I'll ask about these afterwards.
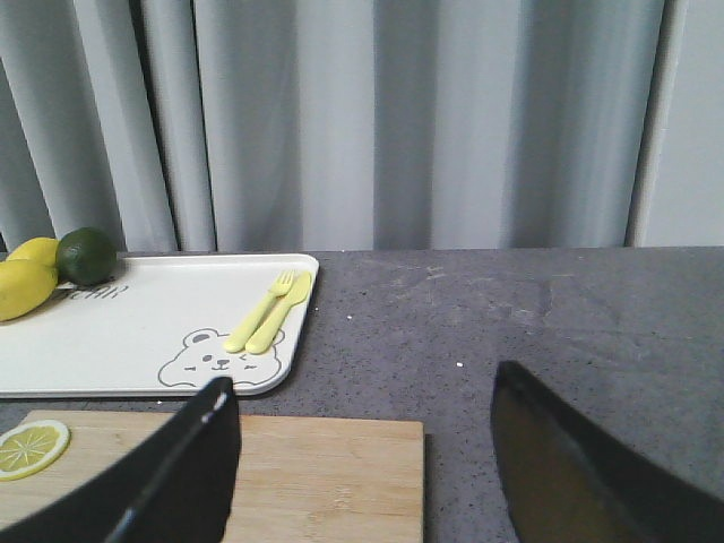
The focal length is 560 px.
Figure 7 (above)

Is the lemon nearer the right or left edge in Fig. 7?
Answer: left
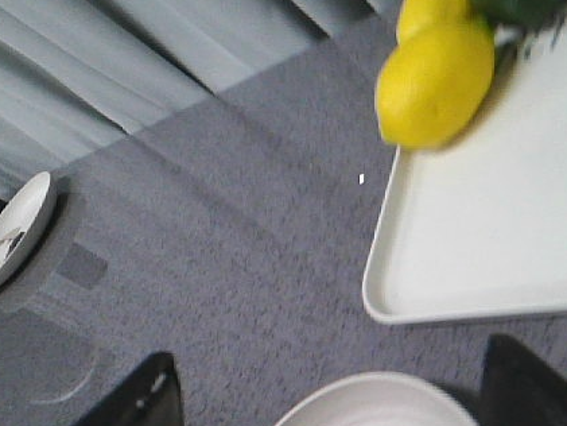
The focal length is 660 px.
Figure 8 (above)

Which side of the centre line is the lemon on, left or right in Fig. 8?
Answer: right
